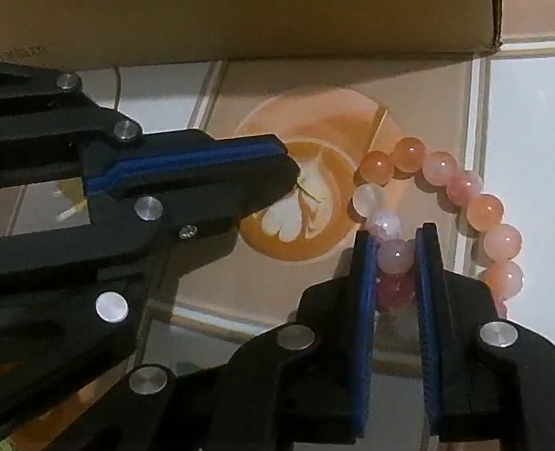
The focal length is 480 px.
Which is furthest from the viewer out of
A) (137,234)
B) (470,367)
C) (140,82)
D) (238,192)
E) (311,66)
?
(140,82)

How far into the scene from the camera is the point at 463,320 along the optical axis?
0.084 metres

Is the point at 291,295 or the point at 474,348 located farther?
the point at 291,295

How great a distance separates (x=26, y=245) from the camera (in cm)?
9.6

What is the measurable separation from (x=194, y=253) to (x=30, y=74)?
7.6cm

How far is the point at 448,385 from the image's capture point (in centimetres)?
7.2

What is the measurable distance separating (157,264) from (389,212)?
0.064 m

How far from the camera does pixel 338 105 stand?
5.95 inches

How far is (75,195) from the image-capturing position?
190 mm

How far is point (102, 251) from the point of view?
10.2cm

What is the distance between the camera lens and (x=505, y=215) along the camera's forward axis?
0.118 m

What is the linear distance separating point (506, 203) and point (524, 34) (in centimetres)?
5.8

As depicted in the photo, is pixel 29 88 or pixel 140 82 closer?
pixel 29 88

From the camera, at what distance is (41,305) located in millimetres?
92

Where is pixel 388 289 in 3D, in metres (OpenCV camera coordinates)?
(0.029, 0.017, 0.124)

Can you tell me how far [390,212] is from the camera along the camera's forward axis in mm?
132

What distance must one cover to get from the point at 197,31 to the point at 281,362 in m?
0.126

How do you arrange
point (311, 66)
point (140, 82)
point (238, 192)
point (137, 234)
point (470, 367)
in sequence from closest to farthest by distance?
point (470, 367), point (137, 234), point (238, 192), point (311, 66), point (140, 82)

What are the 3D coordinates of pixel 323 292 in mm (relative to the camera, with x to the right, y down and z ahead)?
(9, 14, 101)

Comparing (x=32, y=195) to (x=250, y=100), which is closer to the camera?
(x=250, y=100)

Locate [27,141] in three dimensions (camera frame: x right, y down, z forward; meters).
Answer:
(-0.068, -0.018, 0.116)

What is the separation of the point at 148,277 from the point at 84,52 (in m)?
0.138

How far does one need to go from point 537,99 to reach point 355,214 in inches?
2.52
